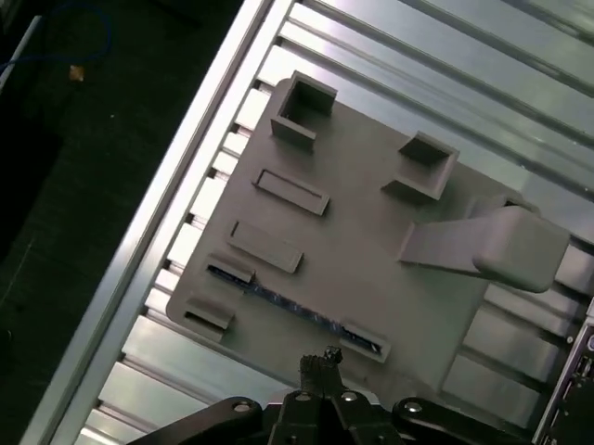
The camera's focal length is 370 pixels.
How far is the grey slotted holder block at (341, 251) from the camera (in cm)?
28.6
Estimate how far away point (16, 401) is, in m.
1.072
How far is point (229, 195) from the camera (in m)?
0.281
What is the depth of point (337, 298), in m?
0.281
